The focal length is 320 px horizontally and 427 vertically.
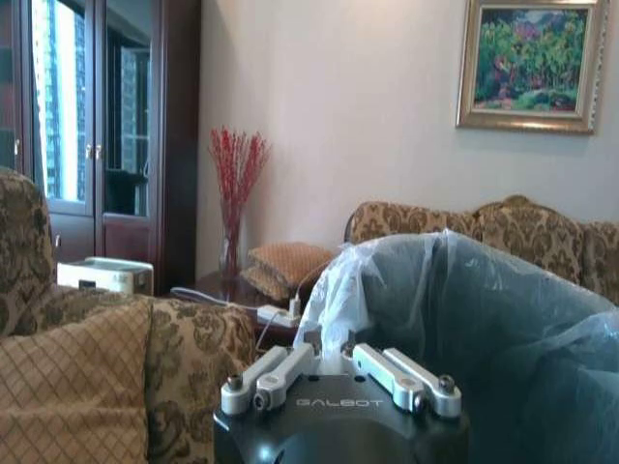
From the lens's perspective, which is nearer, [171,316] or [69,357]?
[69,357]

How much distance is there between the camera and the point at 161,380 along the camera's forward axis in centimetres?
77.2

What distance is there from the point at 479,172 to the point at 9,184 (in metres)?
2.216

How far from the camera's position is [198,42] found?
7.072 ft

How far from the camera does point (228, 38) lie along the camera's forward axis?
2.179m

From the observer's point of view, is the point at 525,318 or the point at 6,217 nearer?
the point at 525,318

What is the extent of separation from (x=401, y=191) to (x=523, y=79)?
88.4 centimetres

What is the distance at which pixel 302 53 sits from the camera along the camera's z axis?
82.93 inches

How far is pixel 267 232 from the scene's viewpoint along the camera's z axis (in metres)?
2.191

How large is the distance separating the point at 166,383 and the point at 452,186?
72.27 inches

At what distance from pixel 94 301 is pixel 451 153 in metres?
1.954

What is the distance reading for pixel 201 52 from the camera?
2207 mm

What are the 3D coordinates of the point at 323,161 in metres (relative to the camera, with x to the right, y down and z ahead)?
(0.069, -0.360, 2.119)

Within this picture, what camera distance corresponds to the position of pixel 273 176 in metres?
2.174

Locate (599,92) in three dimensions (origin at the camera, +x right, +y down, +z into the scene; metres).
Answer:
(1.713, -0.629, 1.865)

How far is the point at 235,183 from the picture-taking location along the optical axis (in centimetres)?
204.5

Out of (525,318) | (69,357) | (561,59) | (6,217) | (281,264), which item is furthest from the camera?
(561,59)
